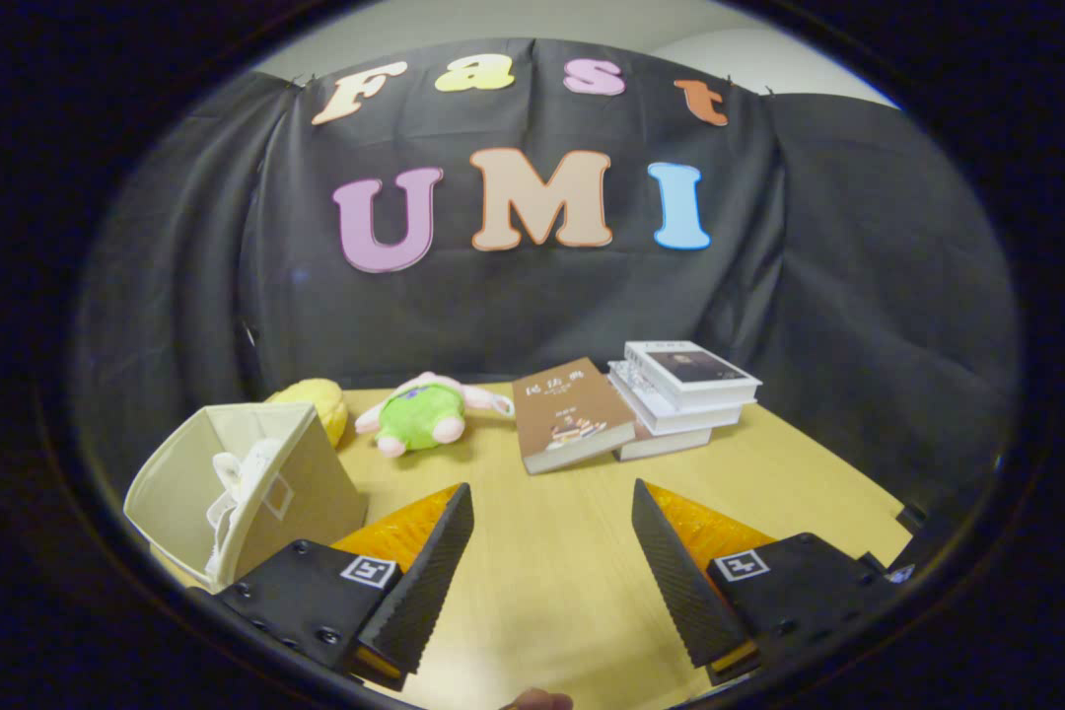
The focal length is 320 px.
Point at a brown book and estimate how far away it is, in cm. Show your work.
Pixel: (570, 415)
Edges: (517, 432), (623, 395)
Size in pixels = √((623 - 517)² + (432 - 395)²) = 112 px
True size ≈ 17.7 cm
Depth = focal length × true size / size in pixels = 320 × 17.7 / 112 = 50.6 cm
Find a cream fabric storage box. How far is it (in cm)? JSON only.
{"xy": [297, 492], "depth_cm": 18.9}
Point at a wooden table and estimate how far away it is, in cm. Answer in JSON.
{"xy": [548, 552], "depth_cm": 29.7}
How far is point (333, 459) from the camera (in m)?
0.28
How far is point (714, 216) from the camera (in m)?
0.81
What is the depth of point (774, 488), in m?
0.36
